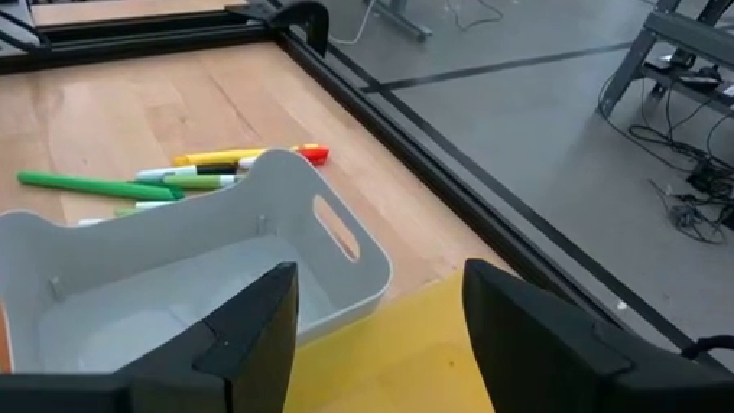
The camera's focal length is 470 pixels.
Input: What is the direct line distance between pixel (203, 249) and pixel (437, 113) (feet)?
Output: 6.7
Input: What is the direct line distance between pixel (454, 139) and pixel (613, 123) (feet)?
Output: 3.2
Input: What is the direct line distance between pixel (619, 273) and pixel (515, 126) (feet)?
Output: 2.9
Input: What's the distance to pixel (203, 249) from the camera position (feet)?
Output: 1.1
